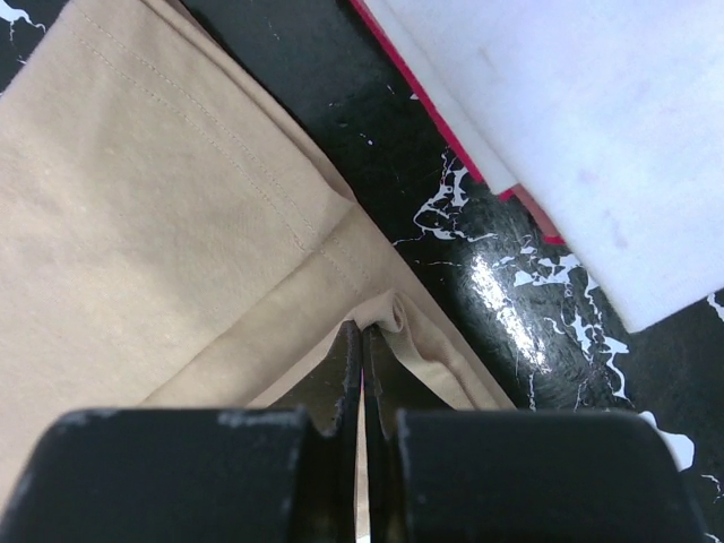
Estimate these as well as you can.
### Give me the depth of point (346, 156).
Roughly 16.0 centimetres

### Give me the depth of point (450, 378).
Roughly 16.6 centimetres

### Give me the depth of point (477, 32).
Roughly 9.3 centimetres

